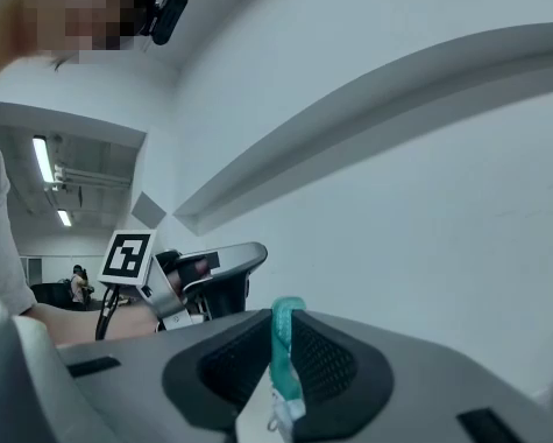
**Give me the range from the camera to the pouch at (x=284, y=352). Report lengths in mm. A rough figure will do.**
99

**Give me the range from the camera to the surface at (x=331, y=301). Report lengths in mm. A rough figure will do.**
543

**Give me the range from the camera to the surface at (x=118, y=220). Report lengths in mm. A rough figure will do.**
3480

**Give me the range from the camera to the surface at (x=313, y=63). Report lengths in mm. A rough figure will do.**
438

